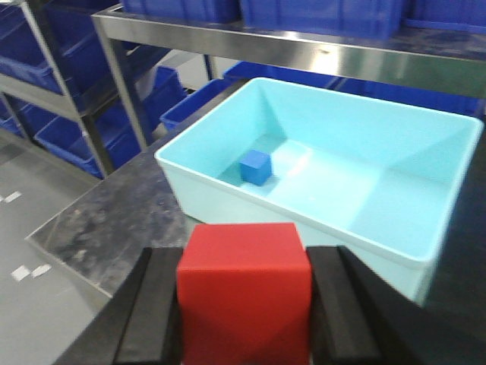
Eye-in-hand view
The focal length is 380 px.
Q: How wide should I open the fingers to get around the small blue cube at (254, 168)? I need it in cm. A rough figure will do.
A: Roughly 5 centimetres.
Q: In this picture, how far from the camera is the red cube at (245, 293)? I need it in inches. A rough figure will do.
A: Roughly 4 inches.
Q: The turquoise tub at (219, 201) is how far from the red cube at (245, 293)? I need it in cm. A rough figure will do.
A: Roughly 34 centimetres.
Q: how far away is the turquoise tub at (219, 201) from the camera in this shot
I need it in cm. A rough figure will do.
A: Roughly 44 centimetres.
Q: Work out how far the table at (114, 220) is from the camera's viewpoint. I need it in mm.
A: Roughly 529 millimetres.
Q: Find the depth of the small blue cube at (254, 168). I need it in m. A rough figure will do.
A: Roughly 0.52 metres.
